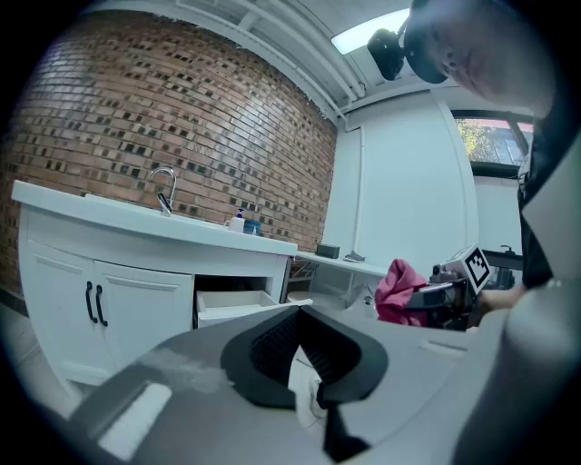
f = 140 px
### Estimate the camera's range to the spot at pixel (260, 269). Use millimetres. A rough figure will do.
It's about 489 mm away.

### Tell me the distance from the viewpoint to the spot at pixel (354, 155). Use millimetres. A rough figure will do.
The spot at pixel (354, 155) sits about 1350 mm away.

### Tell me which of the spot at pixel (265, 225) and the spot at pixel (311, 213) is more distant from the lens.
I think the spot at pixel (311, 213).

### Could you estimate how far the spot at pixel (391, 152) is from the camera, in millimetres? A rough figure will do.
It's roughly 1061 mm from the lens.

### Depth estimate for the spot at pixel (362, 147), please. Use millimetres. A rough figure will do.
It's about 1260 mm away.

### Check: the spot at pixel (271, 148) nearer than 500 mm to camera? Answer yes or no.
no

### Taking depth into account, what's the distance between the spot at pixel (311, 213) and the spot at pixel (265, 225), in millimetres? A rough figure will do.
Just about 527 mm.

